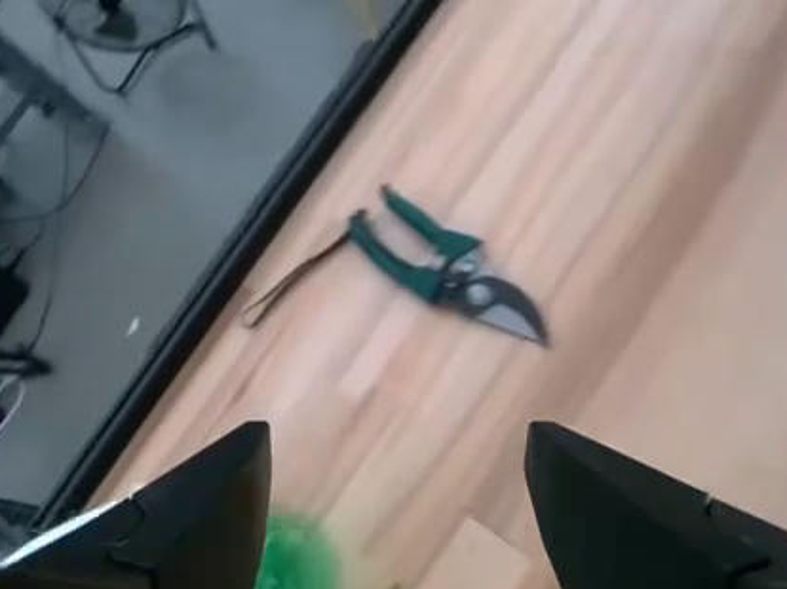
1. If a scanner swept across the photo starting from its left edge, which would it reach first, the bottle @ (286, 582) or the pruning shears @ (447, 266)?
the bottle
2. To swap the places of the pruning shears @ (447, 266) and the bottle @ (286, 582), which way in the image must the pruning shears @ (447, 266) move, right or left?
left
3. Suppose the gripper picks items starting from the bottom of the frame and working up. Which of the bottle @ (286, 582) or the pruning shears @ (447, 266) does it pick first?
the bottle
